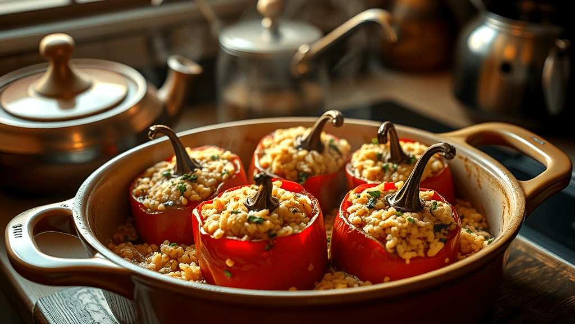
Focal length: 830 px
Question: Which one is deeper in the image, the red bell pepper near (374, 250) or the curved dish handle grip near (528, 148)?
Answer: the curved dish handle grip

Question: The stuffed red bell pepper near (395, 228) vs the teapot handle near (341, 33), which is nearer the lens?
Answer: the stuffed red bell pepper

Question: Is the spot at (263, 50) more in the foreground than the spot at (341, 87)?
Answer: yes

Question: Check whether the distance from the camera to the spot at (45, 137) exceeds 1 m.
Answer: no

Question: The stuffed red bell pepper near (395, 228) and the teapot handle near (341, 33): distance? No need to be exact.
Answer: roughly 0.35 m

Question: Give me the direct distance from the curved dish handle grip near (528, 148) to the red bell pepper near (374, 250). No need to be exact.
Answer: roughly 0.18 m

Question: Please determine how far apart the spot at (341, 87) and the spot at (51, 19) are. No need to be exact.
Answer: roughly 0.36 m

